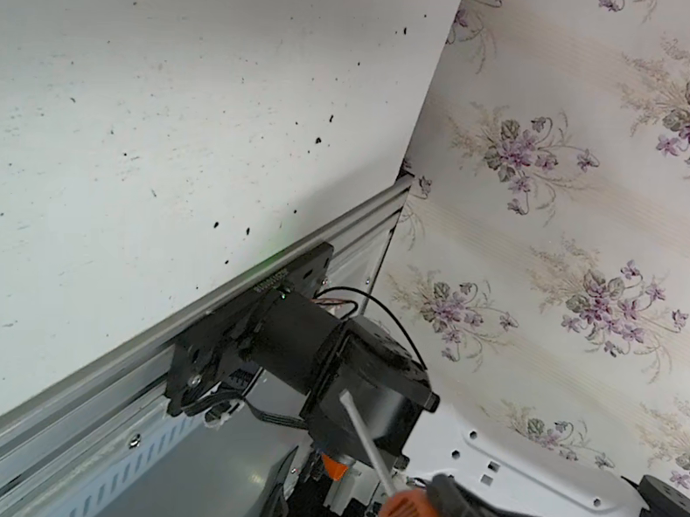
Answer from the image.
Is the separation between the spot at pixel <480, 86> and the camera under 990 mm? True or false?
True
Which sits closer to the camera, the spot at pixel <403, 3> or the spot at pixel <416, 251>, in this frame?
spot at pixel <403, 3>
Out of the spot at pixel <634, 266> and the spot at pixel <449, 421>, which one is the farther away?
spot at pixel <634, 266>
